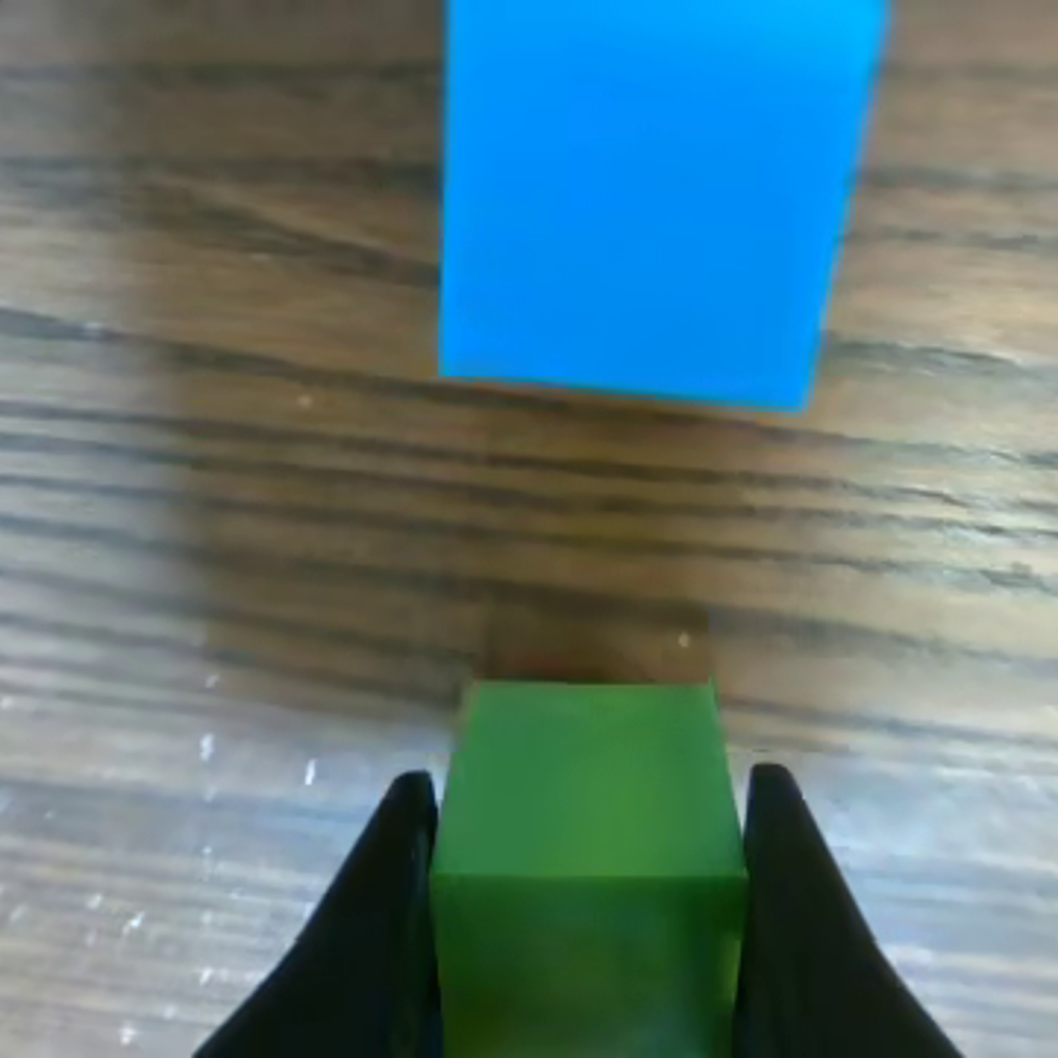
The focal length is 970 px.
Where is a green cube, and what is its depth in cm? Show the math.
Pixel: (589, 841)
Endpoints: (433, 869), (745, 869)
Apparent span = 745 - 433 = 312 px
Physical span ≈ 2.6 cm
Depth = focal length · physical span / apparent span = 970 · 2.6 / 312 = 8.1 cm
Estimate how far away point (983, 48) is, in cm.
8.1
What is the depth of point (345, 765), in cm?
11.8
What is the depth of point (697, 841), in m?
0.084
